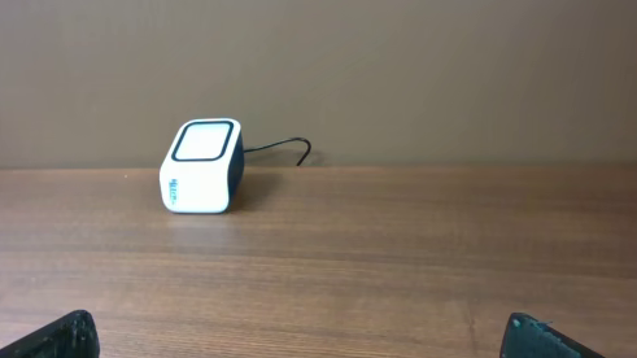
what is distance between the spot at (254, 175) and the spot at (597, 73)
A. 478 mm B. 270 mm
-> A
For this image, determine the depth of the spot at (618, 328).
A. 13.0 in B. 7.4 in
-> A
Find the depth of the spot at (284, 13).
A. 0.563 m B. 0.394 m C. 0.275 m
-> A
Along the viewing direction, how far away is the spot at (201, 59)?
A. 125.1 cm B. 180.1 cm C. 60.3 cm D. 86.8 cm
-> C
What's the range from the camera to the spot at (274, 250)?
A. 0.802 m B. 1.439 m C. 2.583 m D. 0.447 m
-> D
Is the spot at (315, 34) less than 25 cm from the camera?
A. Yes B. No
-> B
